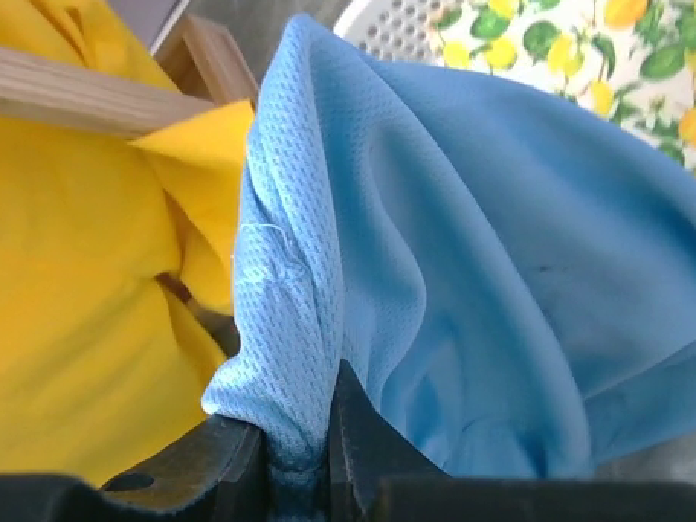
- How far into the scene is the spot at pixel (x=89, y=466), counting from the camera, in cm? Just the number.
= 43.4
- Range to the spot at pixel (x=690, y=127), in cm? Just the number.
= 32.6
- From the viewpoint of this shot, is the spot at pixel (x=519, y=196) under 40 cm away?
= yes
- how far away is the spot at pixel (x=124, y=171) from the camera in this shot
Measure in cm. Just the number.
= 48.2
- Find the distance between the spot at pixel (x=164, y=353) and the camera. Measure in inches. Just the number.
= 18.9
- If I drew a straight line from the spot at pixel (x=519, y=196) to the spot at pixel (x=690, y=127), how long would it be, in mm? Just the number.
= 156
